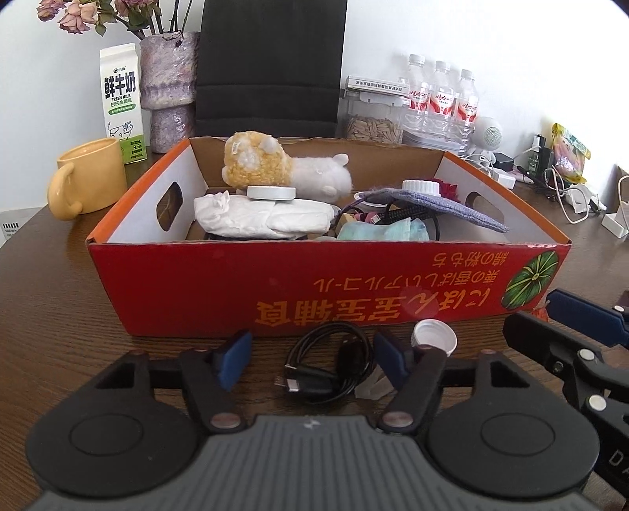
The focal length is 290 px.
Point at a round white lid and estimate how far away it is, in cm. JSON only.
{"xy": [271, 193], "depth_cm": 22.5}
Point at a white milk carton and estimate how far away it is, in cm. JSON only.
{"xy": [122, 106], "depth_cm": 37.6}
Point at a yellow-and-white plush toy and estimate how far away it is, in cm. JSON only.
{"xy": [275, 167], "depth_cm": 24.0}
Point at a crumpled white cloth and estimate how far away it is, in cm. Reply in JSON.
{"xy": [263, 218], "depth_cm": 19.2}
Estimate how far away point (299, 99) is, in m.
0.446
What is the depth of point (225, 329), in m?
0.160
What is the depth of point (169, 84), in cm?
39.9
